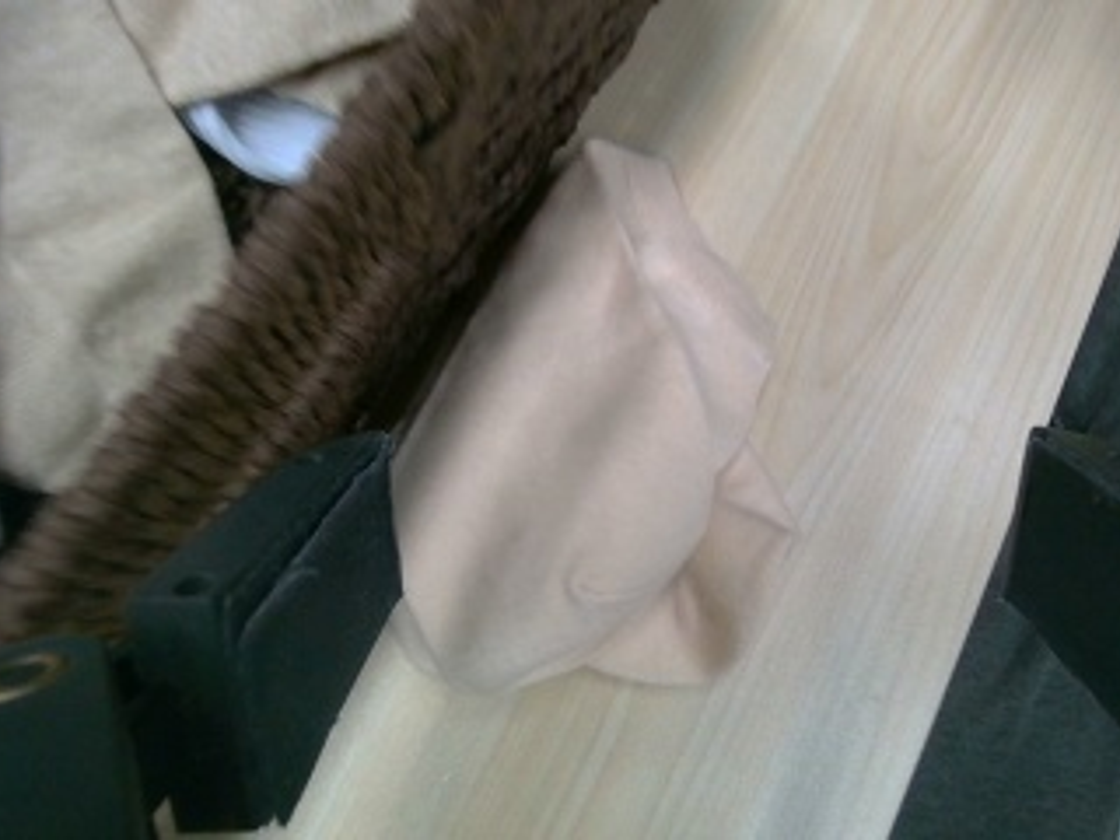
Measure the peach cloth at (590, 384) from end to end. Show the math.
True span ~ 14.0 cm
Edges: (586, 141), (596, 670)
Span in the image = sqrt((596 - 586)**2 + (670 - 141)**2) = 529 px
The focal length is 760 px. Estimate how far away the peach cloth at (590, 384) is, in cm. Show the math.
Distance from the camera = focal length * true span / span in the image = 760 * 14.0 / 529 = 20.1 cm
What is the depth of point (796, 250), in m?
0.223
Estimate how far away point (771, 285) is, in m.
0.220
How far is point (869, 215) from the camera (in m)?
0.230
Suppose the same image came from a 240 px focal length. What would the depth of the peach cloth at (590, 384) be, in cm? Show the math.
Distance from the camera = focal length * true span / span in the image = 240 * 14.0 / 529 = 6.4 cm
